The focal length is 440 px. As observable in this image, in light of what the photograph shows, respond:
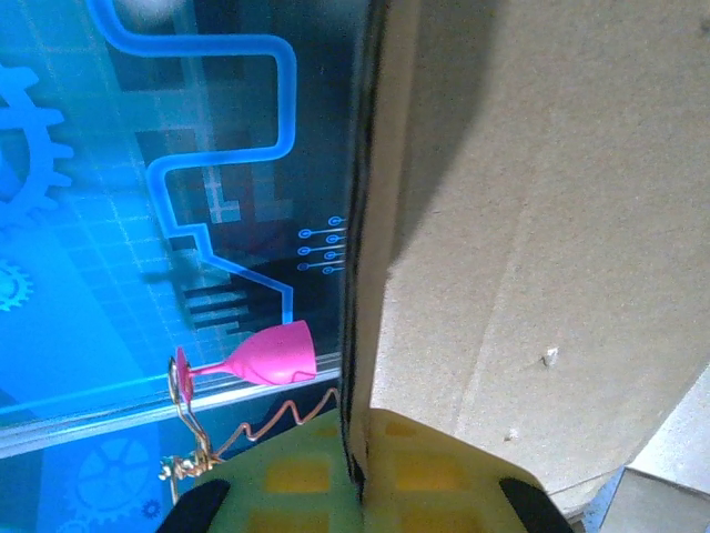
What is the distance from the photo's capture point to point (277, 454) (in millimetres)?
72

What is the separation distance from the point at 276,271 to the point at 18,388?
457 mm

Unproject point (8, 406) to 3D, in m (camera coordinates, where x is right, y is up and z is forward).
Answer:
(-0.575, -0.224, 0.710)

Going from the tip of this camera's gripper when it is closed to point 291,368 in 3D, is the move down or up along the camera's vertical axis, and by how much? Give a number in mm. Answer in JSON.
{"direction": "down", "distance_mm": 91}

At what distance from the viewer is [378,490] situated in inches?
2.48

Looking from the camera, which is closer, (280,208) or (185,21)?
(185,21)

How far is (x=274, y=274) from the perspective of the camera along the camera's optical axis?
63.1 cm

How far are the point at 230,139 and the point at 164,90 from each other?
0.245 ft

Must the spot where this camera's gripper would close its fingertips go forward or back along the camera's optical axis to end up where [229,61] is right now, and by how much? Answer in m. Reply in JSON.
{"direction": "forward", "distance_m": 0.275}

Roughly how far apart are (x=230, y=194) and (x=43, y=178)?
17.4 centimetres

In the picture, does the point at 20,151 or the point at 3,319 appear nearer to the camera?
the point at 20,151

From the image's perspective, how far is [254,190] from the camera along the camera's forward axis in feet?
1.62

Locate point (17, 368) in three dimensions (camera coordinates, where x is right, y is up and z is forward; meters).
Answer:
(-0.501, -0.143, 0.634)

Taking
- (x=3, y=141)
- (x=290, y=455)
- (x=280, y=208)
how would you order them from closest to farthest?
(x=290, y=455)
(x=3, y=141)
(x=280, y=208)

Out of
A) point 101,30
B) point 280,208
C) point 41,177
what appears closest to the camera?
point 101,30

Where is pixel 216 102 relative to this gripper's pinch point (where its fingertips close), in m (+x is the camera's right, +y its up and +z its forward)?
(-0.129, 0.188, 0.302)

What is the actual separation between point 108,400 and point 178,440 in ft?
0.48

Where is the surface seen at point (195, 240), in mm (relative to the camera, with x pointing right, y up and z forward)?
(-197, 37, 531)

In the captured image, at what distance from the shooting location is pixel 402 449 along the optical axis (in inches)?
2.87

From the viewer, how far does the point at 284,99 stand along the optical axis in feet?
1.35

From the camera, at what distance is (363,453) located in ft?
0.23

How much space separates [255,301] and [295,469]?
61.9cm

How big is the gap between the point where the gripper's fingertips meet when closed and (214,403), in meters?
0.82

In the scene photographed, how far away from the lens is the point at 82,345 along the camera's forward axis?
63.6 centimetres

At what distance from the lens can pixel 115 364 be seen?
70.5cm

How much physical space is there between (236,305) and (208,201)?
22.7 cm

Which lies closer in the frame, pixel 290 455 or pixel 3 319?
pixel 290 455
